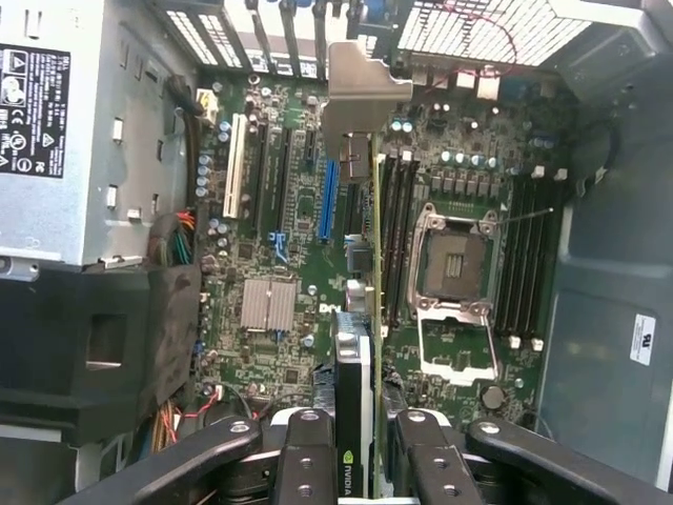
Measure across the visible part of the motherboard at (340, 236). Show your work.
Physical size ≈ 30.5 cm
Opposite edges: (208, 223), (554, 258)
Apparent size = sqrt((554 - 208)^2 + (258 - 223)^2) = 348 px
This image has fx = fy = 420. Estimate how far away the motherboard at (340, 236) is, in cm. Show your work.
Distance = focal length * physical size / apparent size = 420 * 30.5 / 348 = 36.8 cm
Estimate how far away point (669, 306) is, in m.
0.241
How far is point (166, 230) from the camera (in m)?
0.294
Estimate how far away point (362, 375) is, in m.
0.128
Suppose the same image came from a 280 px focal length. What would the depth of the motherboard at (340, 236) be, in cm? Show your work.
Distance = focal length * physical size / apparent size = 280 * 30.5 / 348 = 24.5 cm
